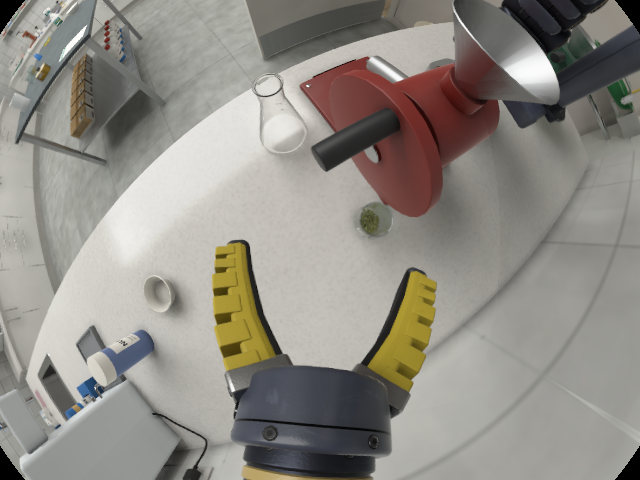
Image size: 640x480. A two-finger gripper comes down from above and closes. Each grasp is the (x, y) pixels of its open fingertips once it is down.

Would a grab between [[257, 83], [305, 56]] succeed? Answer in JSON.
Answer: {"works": false, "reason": "slips"}

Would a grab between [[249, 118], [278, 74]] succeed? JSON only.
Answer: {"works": true}

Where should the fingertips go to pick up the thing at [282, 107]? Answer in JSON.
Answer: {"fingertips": [[252, 112], [296, 97]]}

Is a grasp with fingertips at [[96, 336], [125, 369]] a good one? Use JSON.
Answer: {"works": false, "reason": "slips"}

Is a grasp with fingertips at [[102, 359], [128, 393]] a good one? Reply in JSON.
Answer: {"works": false, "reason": "finger_hits_object"}

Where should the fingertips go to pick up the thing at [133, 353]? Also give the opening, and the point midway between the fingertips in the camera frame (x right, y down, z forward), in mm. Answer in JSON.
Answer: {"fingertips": [[96, 346], [119, 383]], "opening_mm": 79, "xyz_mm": [-385, 227, 241]}

